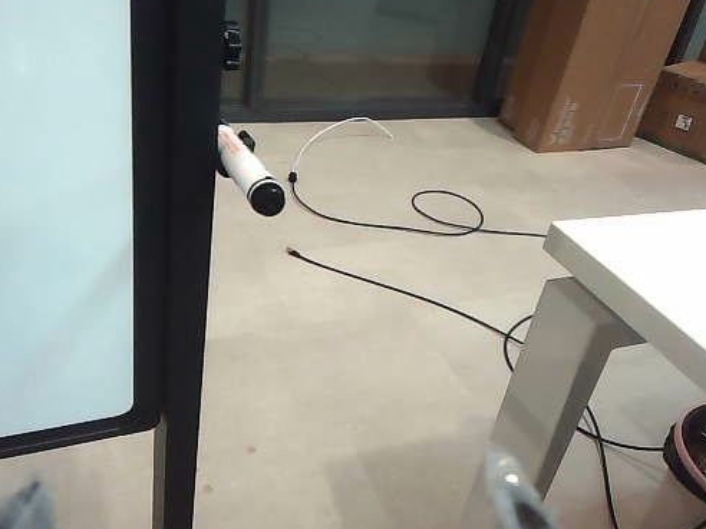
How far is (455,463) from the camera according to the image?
1.252 m

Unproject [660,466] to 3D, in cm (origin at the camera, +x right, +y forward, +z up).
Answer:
(60.2, 132.6, -39.5)

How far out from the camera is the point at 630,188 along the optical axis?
99.68 inches

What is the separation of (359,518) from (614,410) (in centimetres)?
65.3

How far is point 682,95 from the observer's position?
9.340ft

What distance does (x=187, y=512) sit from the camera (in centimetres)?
43.6

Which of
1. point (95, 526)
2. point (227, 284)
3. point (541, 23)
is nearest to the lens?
point (95, 526)

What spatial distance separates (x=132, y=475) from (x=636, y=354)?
118.4 centimetres

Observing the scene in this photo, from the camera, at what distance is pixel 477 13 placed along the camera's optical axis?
2.579 metres

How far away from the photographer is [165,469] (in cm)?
40.8

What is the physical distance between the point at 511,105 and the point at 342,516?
6.829 ft

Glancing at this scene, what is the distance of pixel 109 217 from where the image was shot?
0.311m

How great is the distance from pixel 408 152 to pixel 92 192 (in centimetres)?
222.4

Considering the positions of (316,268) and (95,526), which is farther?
(316,268)

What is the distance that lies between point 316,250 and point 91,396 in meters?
1.426

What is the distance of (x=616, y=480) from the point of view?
4.192 feet

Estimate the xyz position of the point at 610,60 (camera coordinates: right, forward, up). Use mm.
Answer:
(992, 2529, 786)

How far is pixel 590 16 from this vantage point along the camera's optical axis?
2.358 m

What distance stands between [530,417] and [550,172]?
2.120 m

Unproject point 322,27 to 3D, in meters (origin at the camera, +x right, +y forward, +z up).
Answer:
(-0.111, 2.321, 0.855)

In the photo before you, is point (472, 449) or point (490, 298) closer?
point (472, 449)

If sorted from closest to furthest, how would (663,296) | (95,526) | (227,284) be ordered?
1. (663,296)
2. (95,526)
3. (227,284)
